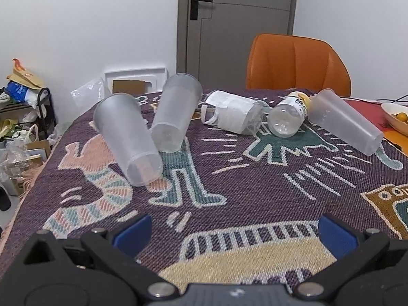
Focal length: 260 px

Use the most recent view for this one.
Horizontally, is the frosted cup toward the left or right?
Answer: left
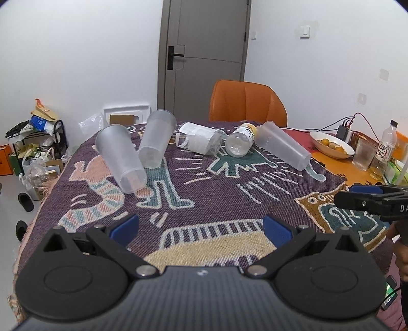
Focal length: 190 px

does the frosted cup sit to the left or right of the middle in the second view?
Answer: left
